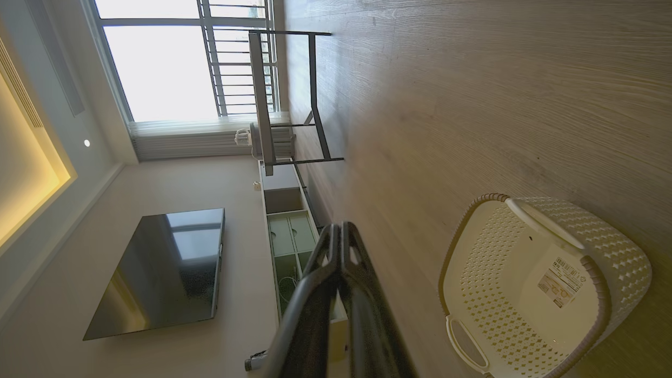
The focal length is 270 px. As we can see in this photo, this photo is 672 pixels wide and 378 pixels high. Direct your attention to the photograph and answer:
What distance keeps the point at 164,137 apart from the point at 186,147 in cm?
26.9

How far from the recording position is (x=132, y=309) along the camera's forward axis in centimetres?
156.2

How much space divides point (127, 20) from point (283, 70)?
178.8 cm

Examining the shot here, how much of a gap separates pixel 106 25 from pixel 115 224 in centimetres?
228.9

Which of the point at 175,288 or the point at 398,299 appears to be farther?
the point at 175,288

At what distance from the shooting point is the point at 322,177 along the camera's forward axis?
2207mm

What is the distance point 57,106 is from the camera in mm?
2432

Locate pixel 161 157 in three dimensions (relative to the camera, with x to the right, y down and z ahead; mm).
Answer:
(-2219, -406, 3401)

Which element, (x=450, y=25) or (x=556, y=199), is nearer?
(x=556, y=199)

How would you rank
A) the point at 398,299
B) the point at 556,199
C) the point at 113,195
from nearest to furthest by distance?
the point at 556,199 → the point at 398,299 → the point at 113,195

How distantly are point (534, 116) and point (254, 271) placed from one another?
1.96 metres

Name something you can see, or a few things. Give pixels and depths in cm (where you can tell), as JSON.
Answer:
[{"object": "wall television", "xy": [159, 269], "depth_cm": 182.2}, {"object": "basket", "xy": [538, 296], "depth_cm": 47.6}, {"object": "black-legged table", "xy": [261, 95]}, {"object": "low cabinet", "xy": [287, 231], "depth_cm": 194.8}]

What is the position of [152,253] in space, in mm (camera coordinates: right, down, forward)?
(-1335, 473, 1937)

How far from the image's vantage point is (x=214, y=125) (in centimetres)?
343.6

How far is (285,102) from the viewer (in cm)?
371.9

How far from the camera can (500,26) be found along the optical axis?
51.5 centimetres

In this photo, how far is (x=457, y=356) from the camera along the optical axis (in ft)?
2.45

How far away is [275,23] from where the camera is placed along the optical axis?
3239 millimetres
